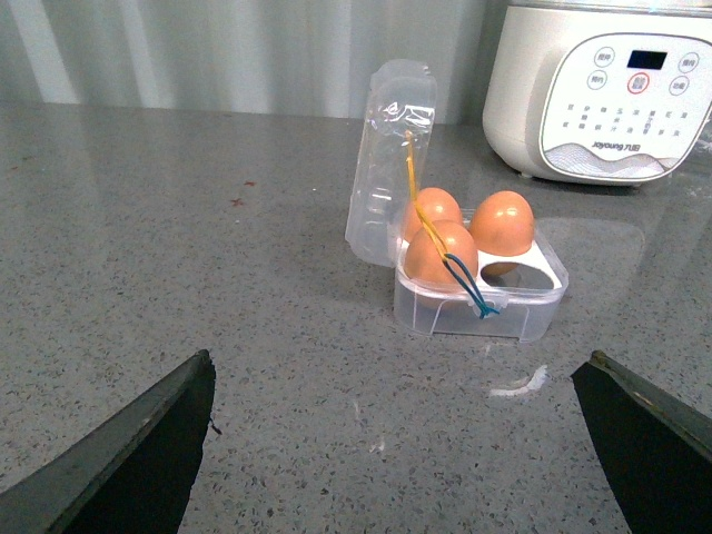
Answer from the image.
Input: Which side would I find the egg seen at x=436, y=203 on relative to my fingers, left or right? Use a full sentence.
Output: The side of the gripper that the egg seen at x=436, y=203 is on is the right.
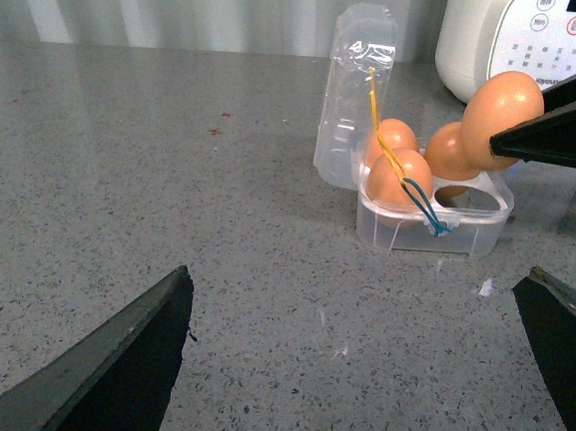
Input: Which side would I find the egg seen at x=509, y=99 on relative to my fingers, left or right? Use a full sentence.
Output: The side of the gripper that the egg seen at x=509, y=99 is on is the right.
